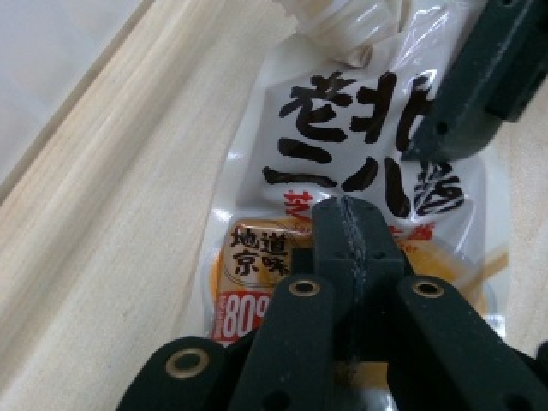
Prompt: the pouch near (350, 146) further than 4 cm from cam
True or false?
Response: True

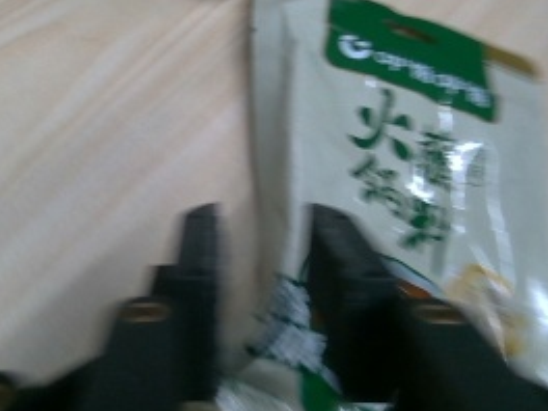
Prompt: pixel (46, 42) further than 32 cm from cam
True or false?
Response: False

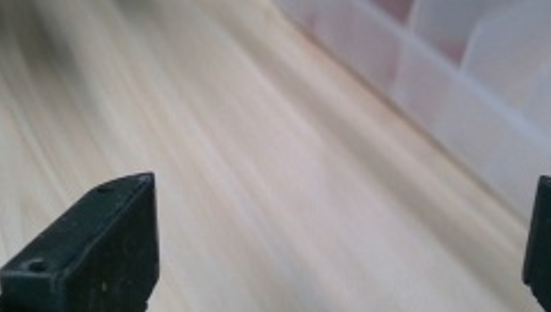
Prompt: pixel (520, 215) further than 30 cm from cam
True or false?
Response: False

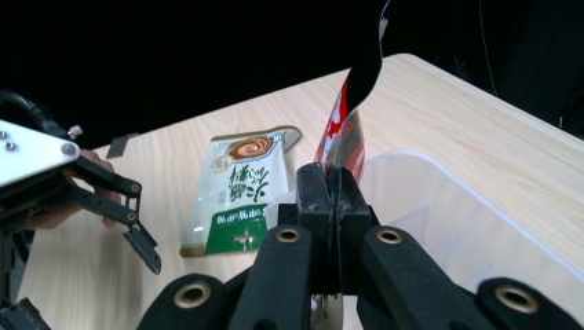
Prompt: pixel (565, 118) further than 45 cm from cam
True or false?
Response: True

